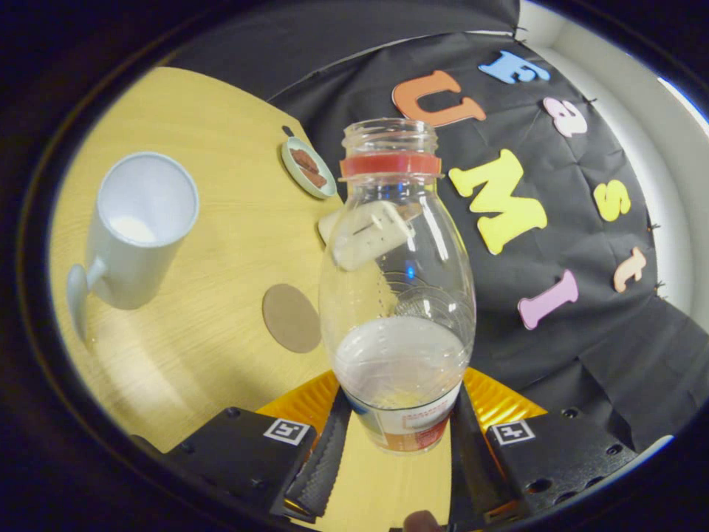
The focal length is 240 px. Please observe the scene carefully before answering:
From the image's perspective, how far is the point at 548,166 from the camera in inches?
25.19

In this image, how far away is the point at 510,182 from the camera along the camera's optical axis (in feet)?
2.226

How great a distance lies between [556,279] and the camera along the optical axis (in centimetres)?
66.6

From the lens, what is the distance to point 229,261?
261mm

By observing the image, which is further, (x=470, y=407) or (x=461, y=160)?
(x=461, y=160)

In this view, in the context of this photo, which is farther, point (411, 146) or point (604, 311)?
point (604, 311)

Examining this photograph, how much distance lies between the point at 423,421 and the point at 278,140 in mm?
708

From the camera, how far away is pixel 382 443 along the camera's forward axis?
0.100 meters

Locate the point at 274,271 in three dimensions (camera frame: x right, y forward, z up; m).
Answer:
(-0.110, 0.320, -0.008)

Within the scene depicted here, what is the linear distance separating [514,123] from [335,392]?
109.5cm

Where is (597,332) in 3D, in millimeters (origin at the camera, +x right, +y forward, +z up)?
(1061, 627, -344)

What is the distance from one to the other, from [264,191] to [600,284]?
123.0 centimetres

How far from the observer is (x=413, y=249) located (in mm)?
72

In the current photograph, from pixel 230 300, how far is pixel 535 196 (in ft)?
3.116

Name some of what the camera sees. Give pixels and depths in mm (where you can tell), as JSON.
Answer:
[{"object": "yellow wooden table", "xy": [217, 147]}, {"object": "small green dish", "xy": [307, 168], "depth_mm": 572}, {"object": "white cup", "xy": [139, 228]}, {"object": "round brown coaster", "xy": [291, 318], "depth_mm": 297}, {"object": "clear plastic bottle", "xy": [396, 288]}]

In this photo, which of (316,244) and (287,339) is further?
(316,244)

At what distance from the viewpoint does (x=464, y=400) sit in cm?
8.7

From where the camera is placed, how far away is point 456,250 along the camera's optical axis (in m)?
0.078
